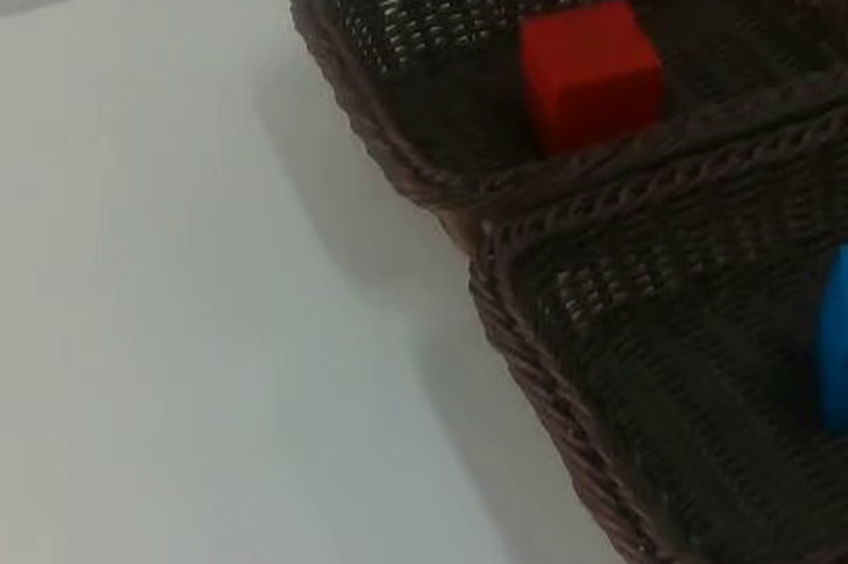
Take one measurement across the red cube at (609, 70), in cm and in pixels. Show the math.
Actual size ≈ 5.8 cm
Opposite edges: (527, 89), (658, 60)
Size in the image = √((658 - 527)² + (89 - 60)²) = 134 px
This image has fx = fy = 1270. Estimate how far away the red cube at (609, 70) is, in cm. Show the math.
Depth = focal length · actual size / size in the image = 1270 · 5.8 / 134 = 55.0 cm
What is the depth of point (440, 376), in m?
0.52
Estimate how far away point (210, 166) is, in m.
0.61
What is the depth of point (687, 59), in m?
0.63
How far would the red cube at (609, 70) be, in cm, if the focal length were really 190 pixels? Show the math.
Depth = focal length · actual size / size in the image = 190 · 5.8 / 134 = 8.2 cm
